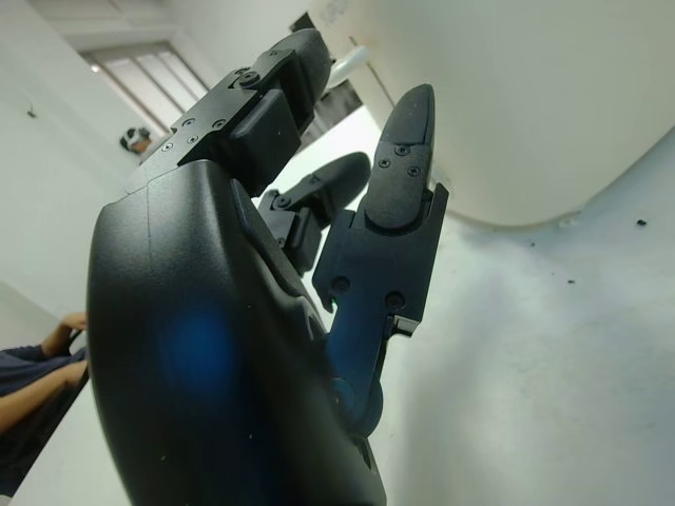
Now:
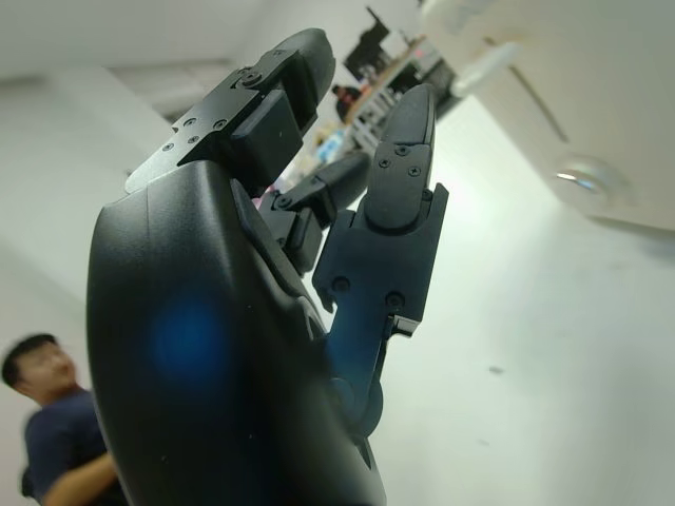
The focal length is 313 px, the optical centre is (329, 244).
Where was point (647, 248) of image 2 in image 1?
[471, 236]
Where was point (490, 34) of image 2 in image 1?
[353, 33]
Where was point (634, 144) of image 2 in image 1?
[451, 149]
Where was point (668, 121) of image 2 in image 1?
[471, 132]
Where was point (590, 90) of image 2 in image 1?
hidden
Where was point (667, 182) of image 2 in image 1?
[474, 182]
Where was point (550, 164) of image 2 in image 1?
hidden
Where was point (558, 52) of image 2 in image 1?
[396, 61]
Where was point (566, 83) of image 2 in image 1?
[405, 90]
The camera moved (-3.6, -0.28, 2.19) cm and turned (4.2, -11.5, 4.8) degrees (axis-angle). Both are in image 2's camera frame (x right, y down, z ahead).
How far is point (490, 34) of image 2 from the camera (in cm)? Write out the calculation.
Match in image 1: (353, 33)
Lens distortion: small
Corrected for the turn = (353, 33) rotated by (-4.2, 11.5, -4.8) degrees = (399, 55)
Shift in x = 399 − 490 = -91 px
Pixels from centre = 399 − 329 = 70 px
Depth = (focal length × move right − pixels from centre × move ahead) ÷ shift = (313 × (-3.6) − 70 × 2.19) ÷ (-91) = (-1126.8 − 153.3) ÷ (-91) = -1280.1 ÷ (-91) = 14.1 cm
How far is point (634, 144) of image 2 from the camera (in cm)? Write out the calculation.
Match in image 1: (451, 149)
Lens distortion: small
Corrected for the turn = (451, 149) rotated by (-4.2, 11.5, -4.8) degrees = (518, 152)
Shift in x = 518 − 634 = -116 px
Pixels from centre = 518 − 329 = 189 px
Depth = (focal length × move right − pixels from centre × move ahead) ÷ shift = (313 × (-3.6) − 189 × 2.19) ÷ (-116) = (-1126.8 − 413.91) ÷ (-116) = -1540.71 ÷ (-116) = 13.3 cm
